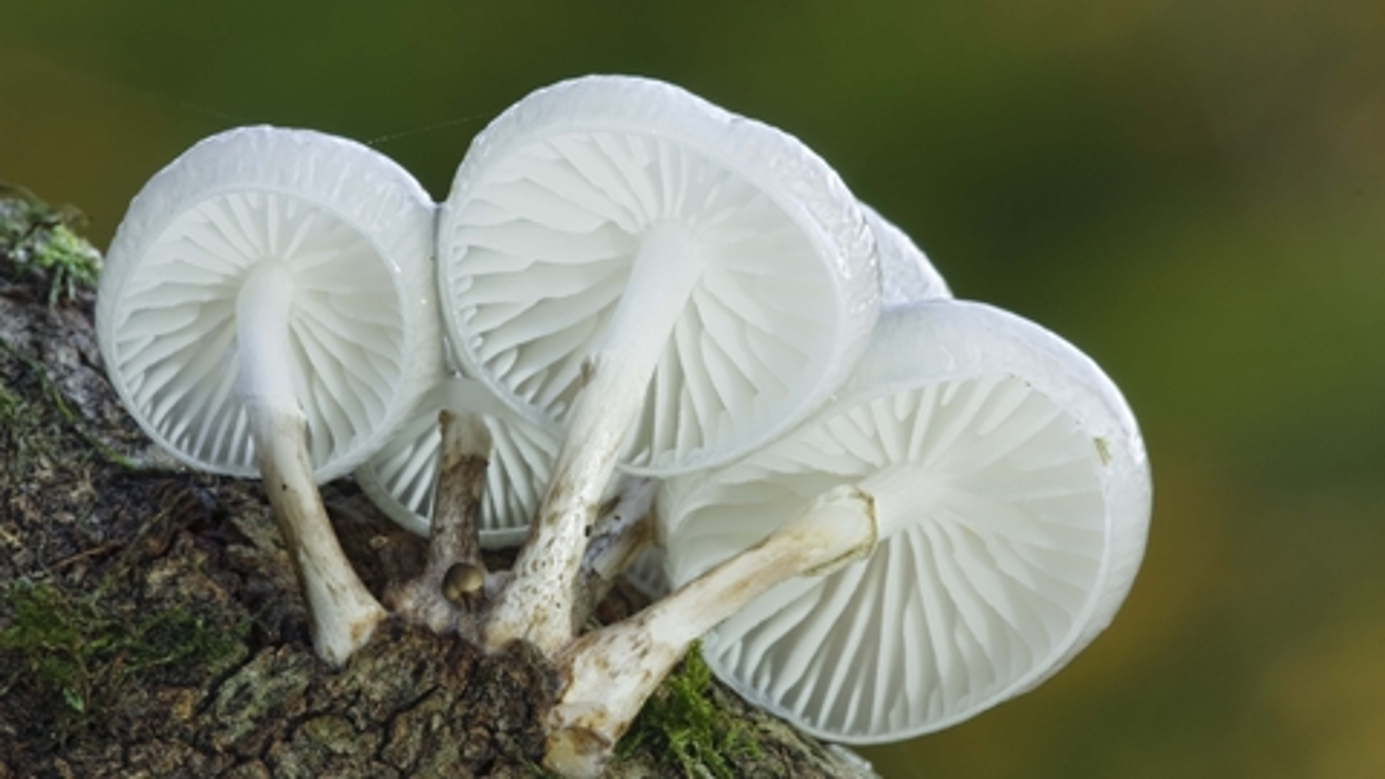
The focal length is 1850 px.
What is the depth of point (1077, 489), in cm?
17.0
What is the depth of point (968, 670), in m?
0.186
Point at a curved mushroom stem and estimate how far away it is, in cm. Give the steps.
Location: (595, 445)
Edges: (497, 647), (676, 226)
Apparent size = √((676 − 497)² + (647 − 226)²) = 457 px
True size ≈ 4.1 cm
Distance = focal length × true size / apparent size = 1850 × 4.1 / 457 = 16.6 cm
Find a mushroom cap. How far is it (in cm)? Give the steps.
Location: (950, 526)
Edges: (731, 682), (1112, 388)
Apparent size = √((1112 − 731)² + (682 − 388)²) = 481 px
True size ≈ 4.7 cm
Distance = focal length × true size / apparent size = 1850 × 4.7 / 481 = 18.1 cm
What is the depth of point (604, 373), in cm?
16.7
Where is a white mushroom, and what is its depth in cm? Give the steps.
Location: (642, 298)
Edges: (497, 644), (717, 108)
Apparent size = √((717 − 497)² + (644 − 108)²) = 579 px
True size ≈ 5.3 cm
Distance = focal length × true size / apparent size = 1850 × 5.3 / 579 = 16.9 cm
